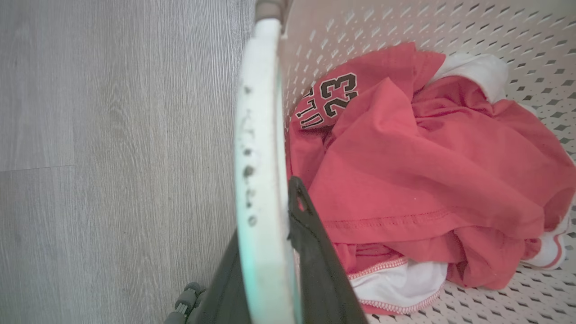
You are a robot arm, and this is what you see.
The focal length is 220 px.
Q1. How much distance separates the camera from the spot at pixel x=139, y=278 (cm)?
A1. 34.0

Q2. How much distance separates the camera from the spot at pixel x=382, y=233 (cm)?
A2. 14.7

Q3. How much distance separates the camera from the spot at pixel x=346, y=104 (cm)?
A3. 18.0

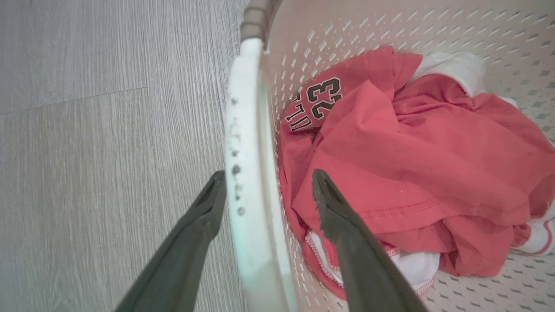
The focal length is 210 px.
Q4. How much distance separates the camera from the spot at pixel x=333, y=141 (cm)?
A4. 16.1

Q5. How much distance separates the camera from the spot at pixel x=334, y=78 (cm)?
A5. 18.1

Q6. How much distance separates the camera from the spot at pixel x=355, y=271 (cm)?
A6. 6.3

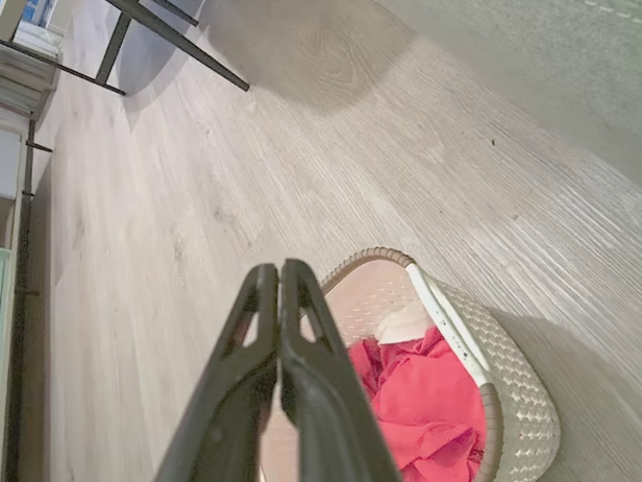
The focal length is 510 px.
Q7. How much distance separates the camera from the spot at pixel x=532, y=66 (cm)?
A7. 24.6

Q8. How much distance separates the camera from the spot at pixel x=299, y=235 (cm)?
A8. 81.3

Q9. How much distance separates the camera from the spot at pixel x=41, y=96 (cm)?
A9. 290.7

